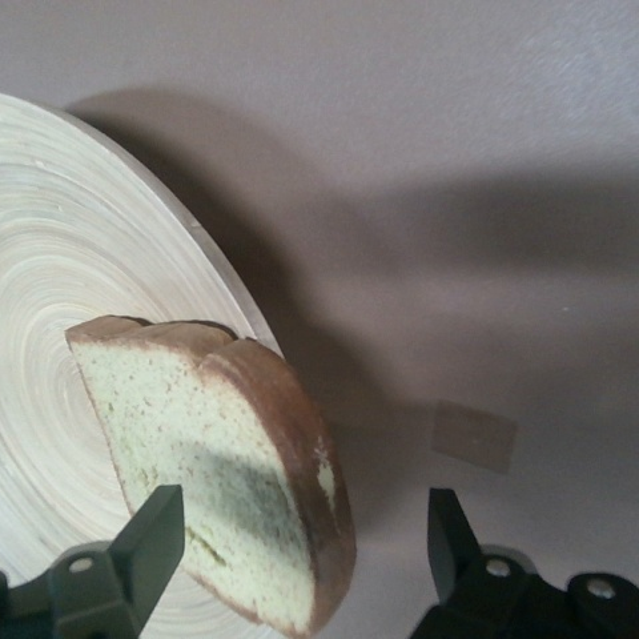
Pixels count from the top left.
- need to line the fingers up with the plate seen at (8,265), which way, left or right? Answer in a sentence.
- With the gripper as reference, the plate seen at (8,265) sits to the left.
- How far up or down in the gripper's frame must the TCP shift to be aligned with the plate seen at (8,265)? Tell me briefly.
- Move the gripper 77 mm up.
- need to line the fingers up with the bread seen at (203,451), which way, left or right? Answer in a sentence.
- With the gripper as reference, the bread seen at (203,451) sits to the left.
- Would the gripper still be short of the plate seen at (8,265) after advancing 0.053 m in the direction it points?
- Yes.
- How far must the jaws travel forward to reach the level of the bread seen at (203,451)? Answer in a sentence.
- The along-axis distance from the fingertips to the bread seen at (203,451) works out to 10 mm.
